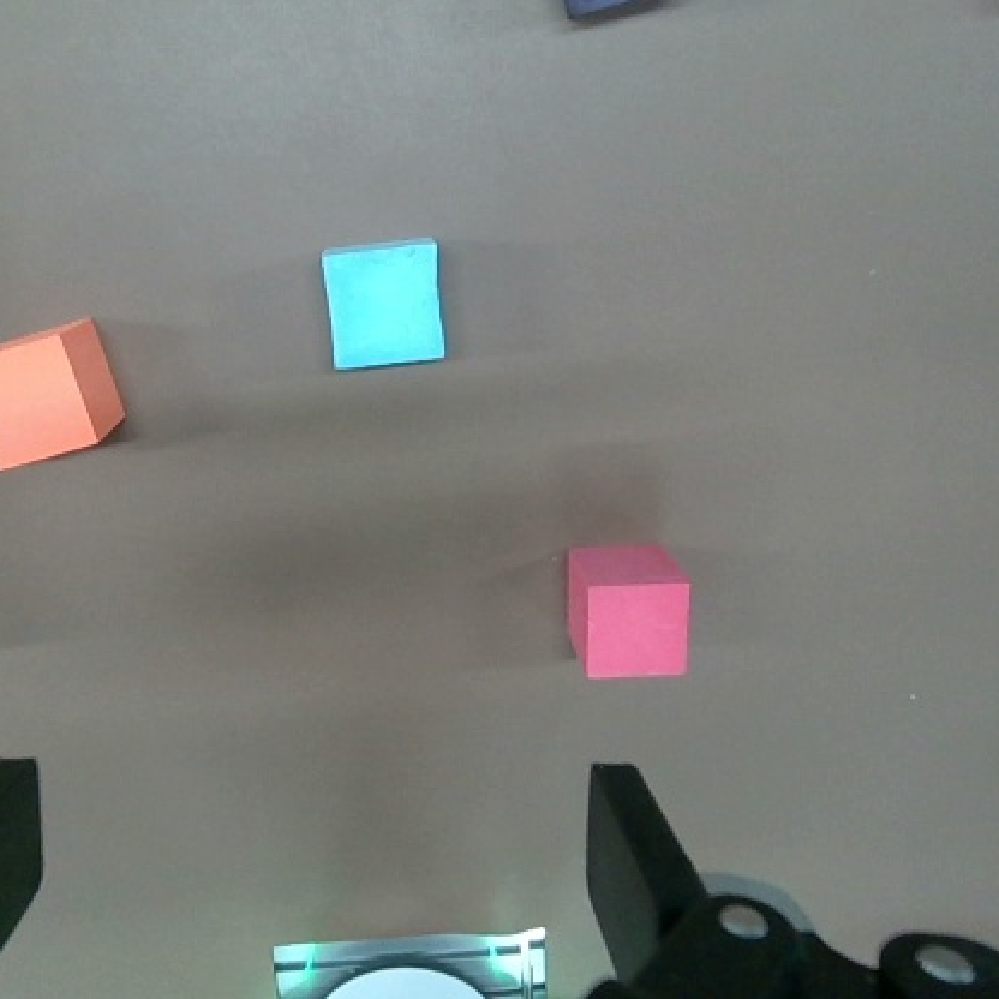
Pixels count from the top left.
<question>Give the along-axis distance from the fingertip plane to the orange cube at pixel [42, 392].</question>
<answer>13.1 in</answer>
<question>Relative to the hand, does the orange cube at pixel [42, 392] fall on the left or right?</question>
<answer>left</answer>
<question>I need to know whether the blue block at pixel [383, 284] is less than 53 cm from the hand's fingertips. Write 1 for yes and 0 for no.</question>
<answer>1</answer>
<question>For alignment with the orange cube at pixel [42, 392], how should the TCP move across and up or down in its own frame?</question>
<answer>left: 6.6 in / up: 2.1 in</answer>
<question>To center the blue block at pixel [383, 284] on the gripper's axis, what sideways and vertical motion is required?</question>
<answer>right: 0.5 in / up: 4.3 in</answer>
